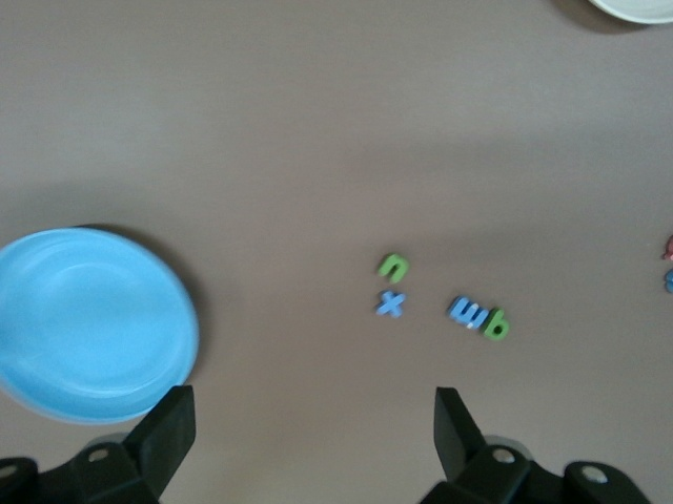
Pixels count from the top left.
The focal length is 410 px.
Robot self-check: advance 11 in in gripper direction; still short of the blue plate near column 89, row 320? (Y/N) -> N
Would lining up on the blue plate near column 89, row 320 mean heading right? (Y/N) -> N
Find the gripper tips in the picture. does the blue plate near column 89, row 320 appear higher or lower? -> higher
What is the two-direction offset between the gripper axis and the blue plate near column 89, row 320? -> left 9.2 in, down 0.8 in
